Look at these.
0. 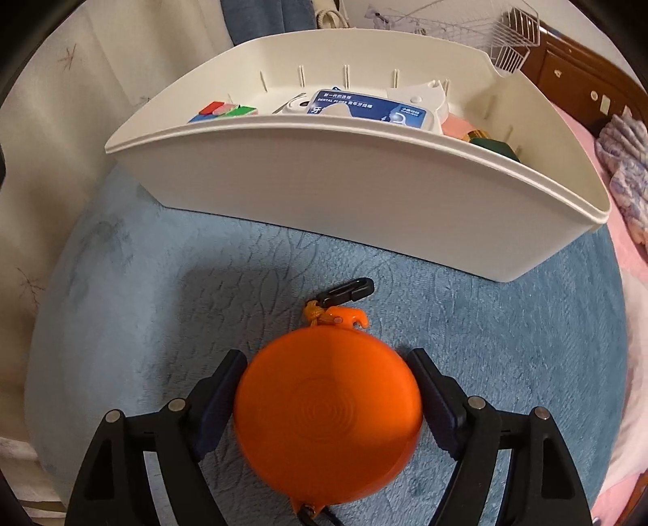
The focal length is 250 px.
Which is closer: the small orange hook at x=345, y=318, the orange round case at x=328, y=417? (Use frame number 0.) the orange round case
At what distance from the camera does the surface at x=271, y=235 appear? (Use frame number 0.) Approximately 149 mm.
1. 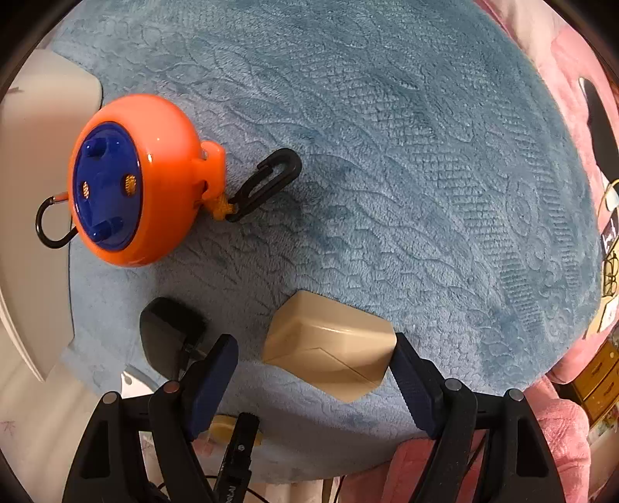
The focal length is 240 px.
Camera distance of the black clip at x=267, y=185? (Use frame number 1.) Estimated at 75 mm.
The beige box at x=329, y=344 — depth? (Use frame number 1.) Estimated at 87 mm.
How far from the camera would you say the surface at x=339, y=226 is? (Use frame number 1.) Its depth is about 80 mm.
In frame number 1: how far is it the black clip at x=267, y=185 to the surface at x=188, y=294 ~64 mm
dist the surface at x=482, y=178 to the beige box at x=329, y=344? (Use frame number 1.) Best guess: 84 mm.
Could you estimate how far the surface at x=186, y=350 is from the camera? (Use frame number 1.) 101 mm or so.
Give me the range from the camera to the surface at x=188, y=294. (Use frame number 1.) About 101 mm.
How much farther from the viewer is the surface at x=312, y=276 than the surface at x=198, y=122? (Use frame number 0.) 58 mm behind.
